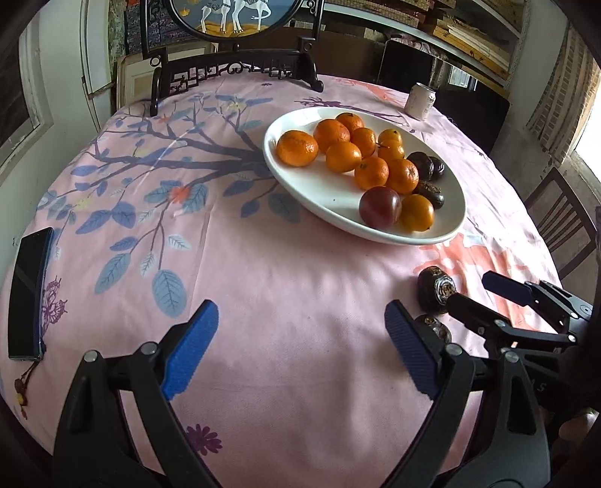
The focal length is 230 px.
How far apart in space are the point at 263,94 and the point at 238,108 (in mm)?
90

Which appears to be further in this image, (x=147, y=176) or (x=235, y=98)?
(x=235, y=98)

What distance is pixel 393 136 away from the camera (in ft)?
0.914

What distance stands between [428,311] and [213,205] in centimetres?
21.9

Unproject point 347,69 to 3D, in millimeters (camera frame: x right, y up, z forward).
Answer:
(243, 874, 946)

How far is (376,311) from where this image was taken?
6.70 inches

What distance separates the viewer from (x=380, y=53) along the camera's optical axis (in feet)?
2.780

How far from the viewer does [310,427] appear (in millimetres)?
111

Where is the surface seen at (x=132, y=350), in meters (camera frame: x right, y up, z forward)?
(-0.122, -0.082, 0.119)

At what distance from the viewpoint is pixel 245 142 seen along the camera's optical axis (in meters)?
0.283

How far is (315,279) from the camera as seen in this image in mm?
180

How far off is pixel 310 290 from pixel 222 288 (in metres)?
0.068

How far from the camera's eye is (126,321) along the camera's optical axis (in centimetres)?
13.1

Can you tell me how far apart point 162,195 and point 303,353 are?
0.206 m

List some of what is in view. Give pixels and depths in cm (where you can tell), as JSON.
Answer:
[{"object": "chestnuts", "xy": [431, 291], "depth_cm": 16.4}, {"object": "dark phone", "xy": [27, 293]}, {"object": "pink flowered tablecloth", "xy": [262, 282], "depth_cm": 17.2}]

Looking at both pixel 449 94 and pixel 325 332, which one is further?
pixel 449 94

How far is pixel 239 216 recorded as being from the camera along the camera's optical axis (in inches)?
8.16
